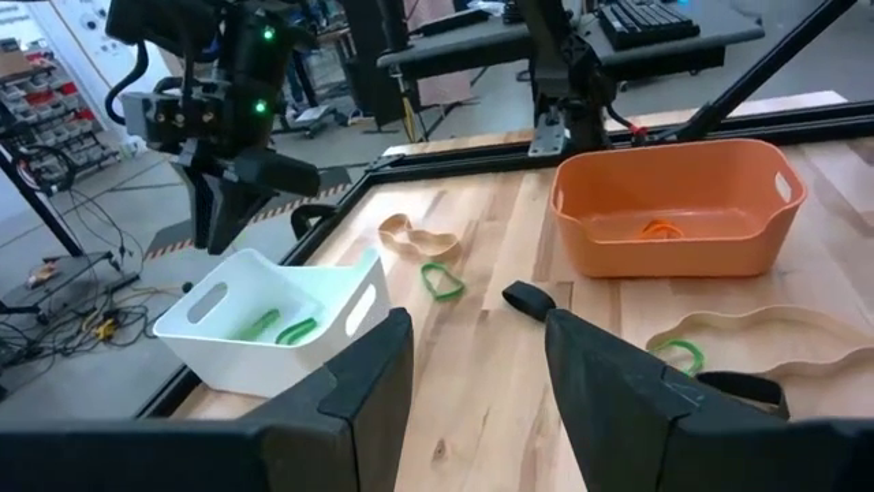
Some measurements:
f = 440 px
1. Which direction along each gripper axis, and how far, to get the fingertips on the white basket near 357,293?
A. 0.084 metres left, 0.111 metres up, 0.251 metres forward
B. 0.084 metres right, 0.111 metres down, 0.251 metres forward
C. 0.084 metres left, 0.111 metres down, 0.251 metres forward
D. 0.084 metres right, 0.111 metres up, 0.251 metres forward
C. 0.084 metres left, 0.111 metres down, 0.251 metres forward
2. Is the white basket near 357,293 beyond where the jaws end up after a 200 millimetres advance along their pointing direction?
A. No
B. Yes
B. Yes
